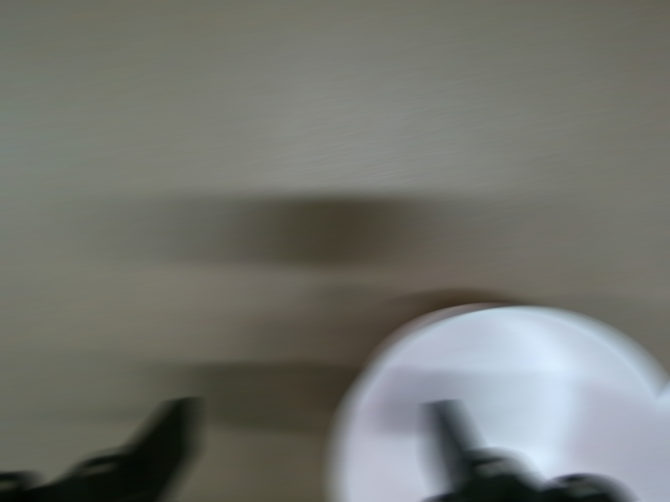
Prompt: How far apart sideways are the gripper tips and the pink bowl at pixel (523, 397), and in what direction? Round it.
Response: right by 9 cm

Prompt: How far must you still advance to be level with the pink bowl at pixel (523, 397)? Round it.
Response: roughly 2 cm

